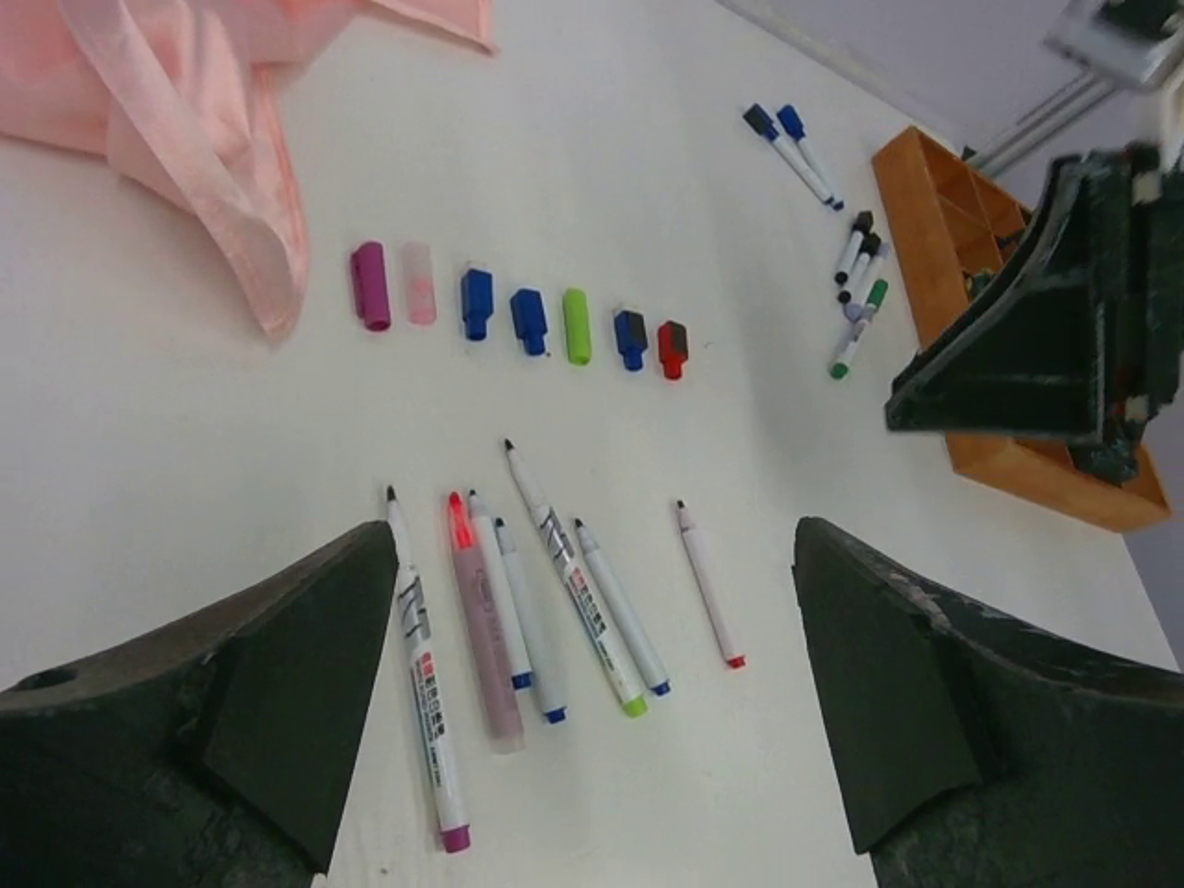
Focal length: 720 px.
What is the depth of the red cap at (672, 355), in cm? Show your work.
Real size ≈ 3.5 cm
Opposite edges: (672, 320), (672, 380)
Apparent size = 380 - 320 = 60 px
Distance = focal length · real size / apparent size = 720 · 3.5 / 60 = 42.0 cm
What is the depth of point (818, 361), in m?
0.510
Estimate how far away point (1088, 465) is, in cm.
56.9
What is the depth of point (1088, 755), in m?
0.059
